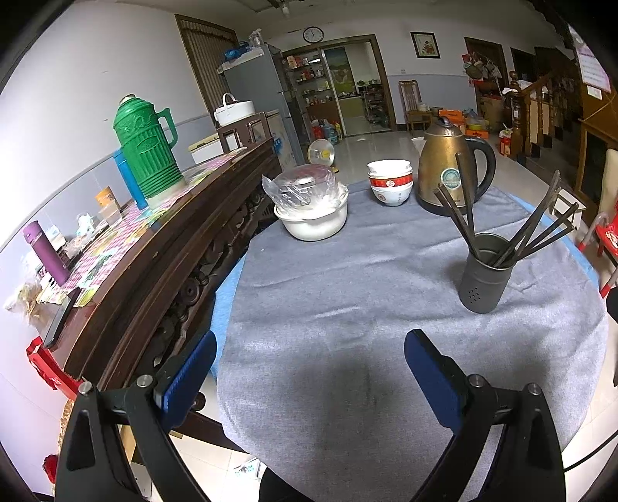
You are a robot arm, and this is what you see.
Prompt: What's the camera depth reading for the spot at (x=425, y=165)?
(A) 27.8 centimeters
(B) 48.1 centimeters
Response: (B) 48.1 centimeters

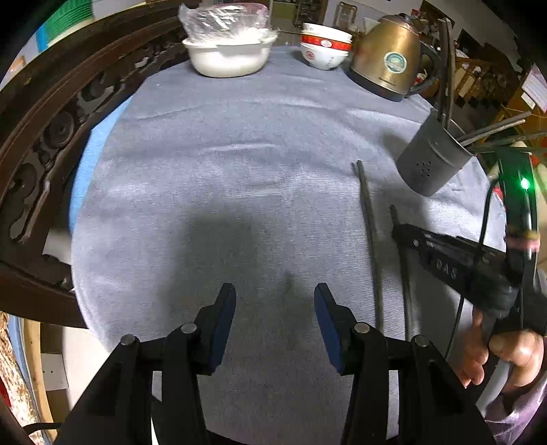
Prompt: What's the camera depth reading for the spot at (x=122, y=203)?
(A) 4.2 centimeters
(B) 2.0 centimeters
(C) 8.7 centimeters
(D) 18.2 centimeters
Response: (D) 18.2 centimeters

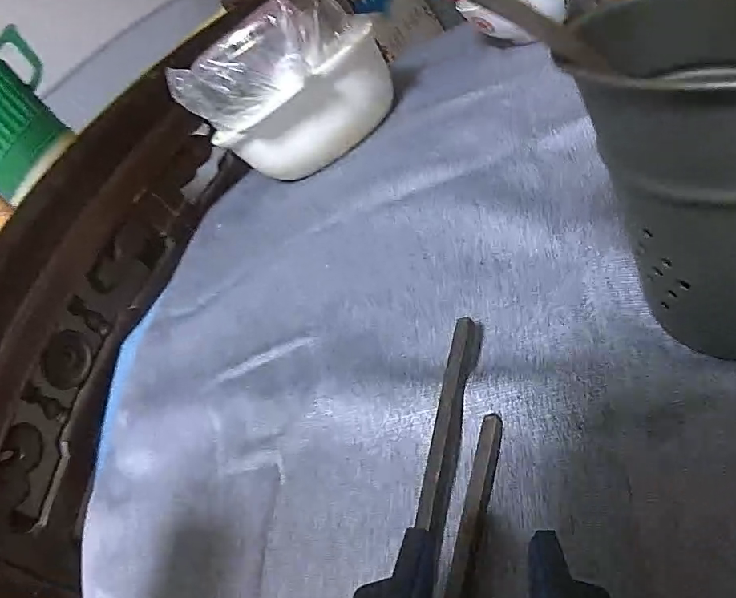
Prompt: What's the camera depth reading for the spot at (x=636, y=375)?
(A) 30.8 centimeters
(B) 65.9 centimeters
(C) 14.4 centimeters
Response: (C) 14.4 centimeters

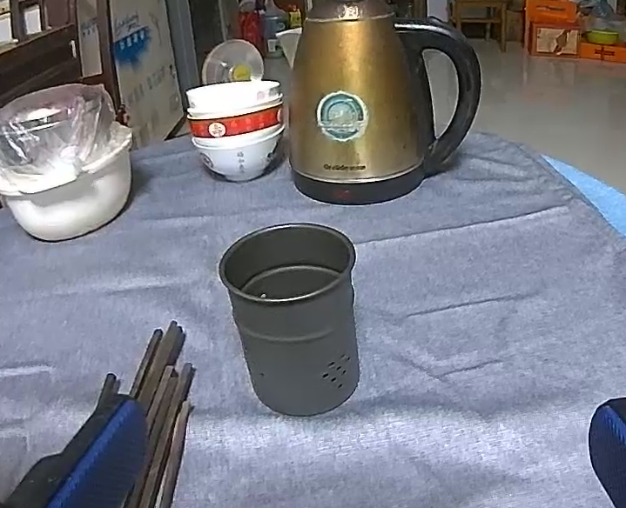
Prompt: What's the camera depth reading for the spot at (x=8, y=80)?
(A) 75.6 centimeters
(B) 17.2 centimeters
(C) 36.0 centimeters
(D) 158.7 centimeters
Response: (A) 75.6 centimeters

